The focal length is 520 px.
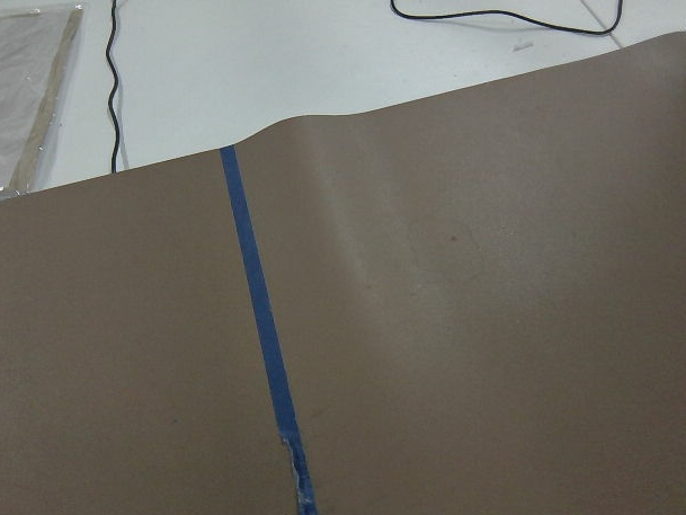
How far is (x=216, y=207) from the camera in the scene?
1.104 ft

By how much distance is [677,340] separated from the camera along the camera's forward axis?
27.9 centimetres

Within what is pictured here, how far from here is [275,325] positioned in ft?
0.966

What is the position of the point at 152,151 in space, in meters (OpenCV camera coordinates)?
(-0.183, -0.102, 0.502)

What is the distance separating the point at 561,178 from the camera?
33.5cm

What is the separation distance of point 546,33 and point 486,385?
0.443 meters

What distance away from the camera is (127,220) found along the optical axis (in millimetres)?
335

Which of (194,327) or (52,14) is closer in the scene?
(194,327)

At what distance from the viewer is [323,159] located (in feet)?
1.155

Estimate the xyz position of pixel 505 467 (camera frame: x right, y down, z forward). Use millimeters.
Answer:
(78, 101, 252)

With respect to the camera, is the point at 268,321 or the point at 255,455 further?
the point at 268,321

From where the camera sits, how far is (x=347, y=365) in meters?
0.281

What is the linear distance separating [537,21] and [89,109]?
1.588ft

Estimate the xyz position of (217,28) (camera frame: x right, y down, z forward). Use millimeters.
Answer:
(-142, -259, 591)

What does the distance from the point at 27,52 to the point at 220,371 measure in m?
0.500

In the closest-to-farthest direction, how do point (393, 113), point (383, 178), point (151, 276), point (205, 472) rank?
point (205, 472) → point (151, 276) → point (383, 178) → point (393, 113)

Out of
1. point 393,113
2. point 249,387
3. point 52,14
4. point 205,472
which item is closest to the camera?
point 205,472

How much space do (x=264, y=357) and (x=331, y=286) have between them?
0.056 meters

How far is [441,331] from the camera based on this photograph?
28.8 cm

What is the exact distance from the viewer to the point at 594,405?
0.265m

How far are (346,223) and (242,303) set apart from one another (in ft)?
0.263

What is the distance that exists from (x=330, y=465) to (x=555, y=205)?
0.670ft

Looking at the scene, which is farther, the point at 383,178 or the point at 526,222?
the point at 383,178
